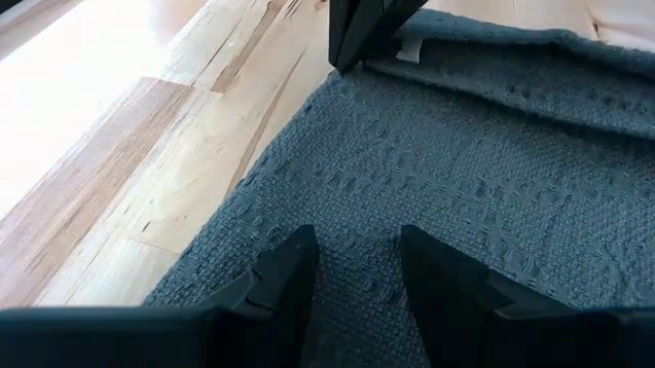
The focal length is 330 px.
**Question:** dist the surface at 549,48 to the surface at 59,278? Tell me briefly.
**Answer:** Looks like 220 millimetres.

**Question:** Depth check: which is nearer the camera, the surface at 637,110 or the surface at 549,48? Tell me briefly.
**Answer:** The surface at 637,110 is closest.

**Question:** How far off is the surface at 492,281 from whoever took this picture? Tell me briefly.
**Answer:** That's 68 millimetres.

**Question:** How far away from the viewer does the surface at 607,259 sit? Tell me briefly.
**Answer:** Its depth is about 105 millimetres.

